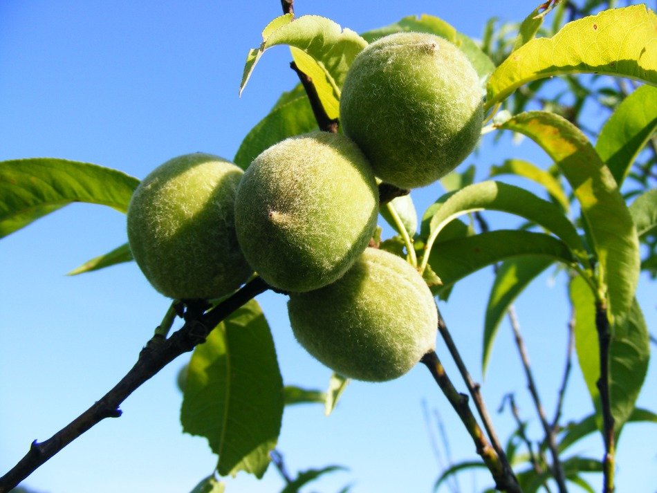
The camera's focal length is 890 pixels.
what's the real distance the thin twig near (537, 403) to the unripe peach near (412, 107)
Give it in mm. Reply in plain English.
The Euclidean distance from the thin twig near (537, 403) to the unripe peach near (412, 107) measures 176 mm.
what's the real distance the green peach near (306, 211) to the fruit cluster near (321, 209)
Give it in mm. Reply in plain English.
The Euclidean distance from the green peach near (306, 211) to the fruit cluster near (321, 209) measures 4 mm.
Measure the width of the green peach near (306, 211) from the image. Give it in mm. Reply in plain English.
Edge to edge, the green peach near (306, 211) spans 35 mm.
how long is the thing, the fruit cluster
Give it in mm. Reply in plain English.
The overall length of the fruit cluster works out to 96 mm.
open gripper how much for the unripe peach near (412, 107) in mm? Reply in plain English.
For the unripe peach near (412, 107), the width is 37 mm.
